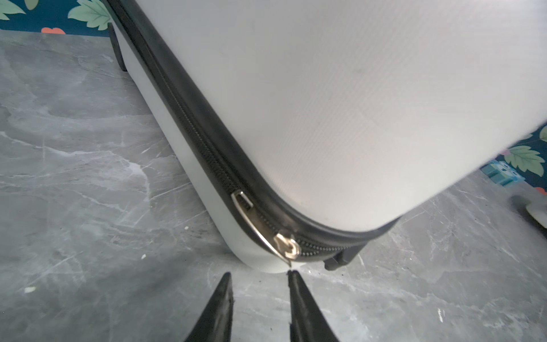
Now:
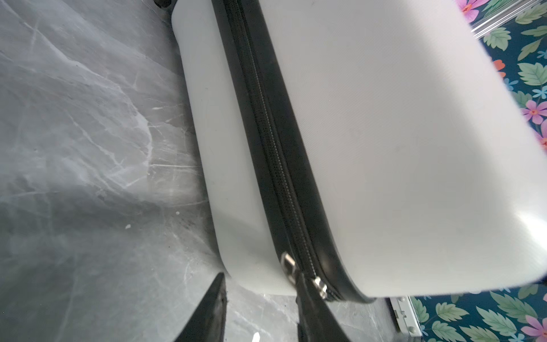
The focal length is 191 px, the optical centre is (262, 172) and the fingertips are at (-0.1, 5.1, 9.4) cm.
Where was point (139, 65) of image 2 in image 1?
[122, 125]
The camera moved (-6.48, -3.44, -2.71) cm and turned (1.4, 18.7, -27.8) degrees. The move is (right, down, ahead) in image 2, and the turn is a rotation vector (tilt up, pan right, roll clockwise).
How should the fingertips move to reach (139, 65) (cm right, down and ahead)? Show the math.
Same point in image 1: (122, 125)
Lens distortion: small
With the camera's turn undone = (122, 125) rotated by (-1.4, -18.7, 27.8) degrees = (55, 17)
Shift in x = 55 − 139 = -84 px
Pixels from centre = 55 − 262 = -207 px
Depth = (focal length × move right − pixels from centre × move ahead) / shift = (191 × (-6.48) − (-207) × (-2.71)) / (-84) = (-1237.68 − 560.97) / (-84) = -1798.65 / (-84) = 21.4 cm
Right of the camera ≈ -13.8 cm
Down from the camera ≈ -11.3 cm
From the fingertips = (right, down, depth) − fingertips = (-13.8, -11.3, 21.4) − (-0.1, 5.1, 9.4) = (-13.7, -16.4, 12.0) cm
Is that point where the fingertips would close? no
